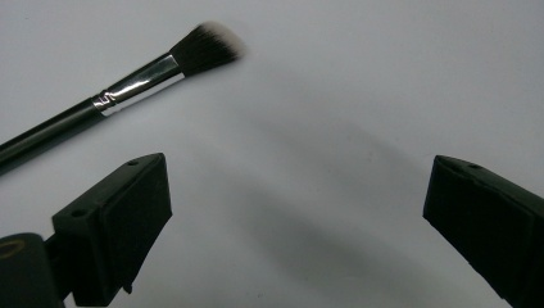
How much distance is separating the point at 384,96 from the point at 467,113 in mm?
47

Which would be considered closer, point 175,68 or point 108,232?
point 108,232

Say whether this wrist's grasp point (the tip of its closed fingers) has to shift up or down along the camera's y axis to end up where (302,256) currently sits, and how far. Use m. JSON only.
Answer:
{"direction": "down", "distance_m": 0.043}

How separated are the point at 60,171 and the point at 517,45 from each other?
0.868 ft

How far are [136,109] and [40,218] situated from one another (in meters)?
0.07

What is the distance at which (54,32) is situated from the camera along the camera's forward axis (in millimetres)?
158

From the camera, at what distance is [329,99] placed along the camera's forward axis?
153 millimetres

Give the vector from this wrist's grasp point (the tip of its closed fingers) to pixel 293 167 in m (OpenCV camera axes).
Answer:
(0.002, 0.001, 0.032)

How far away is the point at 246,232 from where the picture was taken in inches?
5.37

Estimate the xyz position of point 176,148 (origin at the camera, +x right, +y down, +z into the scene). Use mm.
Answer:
(-49, -3, 145)

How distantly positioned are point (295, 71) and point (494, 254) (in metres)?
0.12

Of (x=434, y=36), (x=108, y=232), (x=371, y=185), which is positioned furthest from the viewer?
(x=434, y=36)

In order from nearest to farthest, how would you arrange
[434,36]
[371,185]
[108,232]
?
[108,232]
[371,185]
[434,36]

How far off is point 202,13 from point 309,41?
0.215ft

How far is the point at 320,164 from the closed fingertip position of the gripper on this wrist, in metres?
0.04

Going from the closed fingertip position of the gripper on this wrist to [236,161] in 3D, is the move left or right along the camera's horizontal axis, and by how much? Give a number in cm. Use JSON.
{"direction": "left", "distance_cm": 2.7}

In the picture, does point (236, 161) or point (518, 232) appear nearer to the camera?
point (518, 232)

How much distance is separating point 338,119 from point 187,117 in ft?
0.26

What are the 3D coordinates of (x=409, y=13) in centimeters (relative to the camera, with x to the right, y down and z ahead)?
(8.4, -8.5, 16.7)

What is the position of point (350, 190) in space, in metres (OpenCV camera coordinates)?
(0.040, 0.019, 0.142)

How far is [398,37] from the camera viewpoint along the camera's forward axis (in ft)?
0.54

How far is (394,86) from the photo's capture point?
0.16 meters

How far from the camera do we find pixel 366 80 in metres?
0.16

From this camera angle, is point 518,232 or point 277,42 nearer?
point 518,232

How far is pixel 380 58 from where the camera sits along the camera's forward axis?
6.29 inches

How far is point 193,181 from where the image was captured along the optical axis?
0.14 metres

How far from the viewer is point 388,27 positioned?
0.17m
